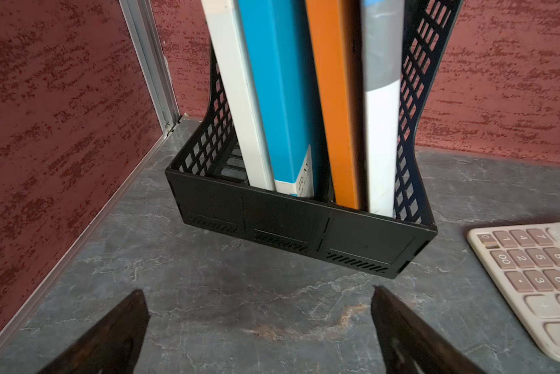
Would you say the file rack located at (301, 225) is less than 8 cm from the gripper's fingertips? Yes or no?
No
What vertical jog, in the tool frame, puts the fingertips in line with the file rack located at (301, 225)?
Down 6.0 cm
